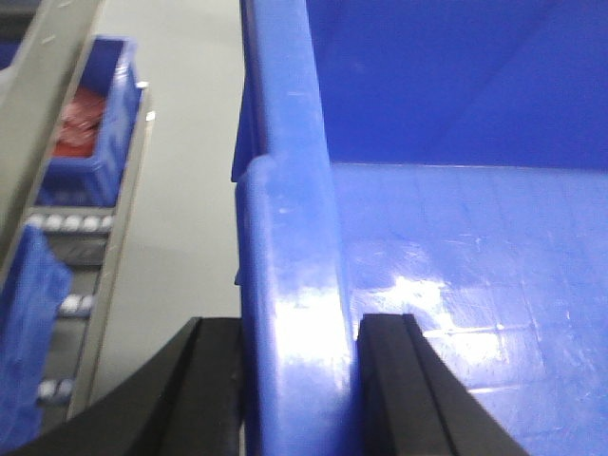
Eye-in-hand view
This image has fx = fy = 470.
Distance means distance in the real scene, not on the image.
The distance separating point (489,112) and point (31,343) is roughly 75 centimeters.
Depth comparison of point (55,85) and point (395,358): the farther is point (55,85).
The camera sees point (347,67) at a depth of 26 centimeters.
